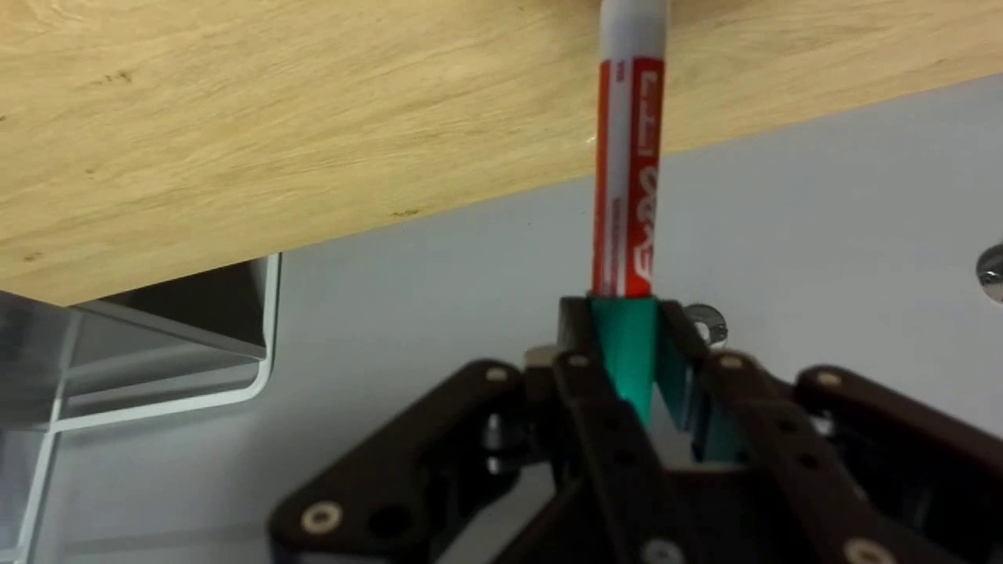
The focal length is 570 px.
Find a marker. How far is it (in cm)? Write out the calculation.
Pixel: (639, 120)
Edges: (597, 147), (659, 149)
Size in pixels = √((659 - 597)² + (149 - 147)²) = 62 px
True size ≈ 1.7 cm
Depth = focal length × true size / size in pixels = 570 × 1.7 / 62 = 15.6 cm
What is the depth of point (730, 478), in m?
0.094
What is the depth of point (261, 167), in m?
0.463
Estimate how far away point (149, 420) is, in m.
1.093
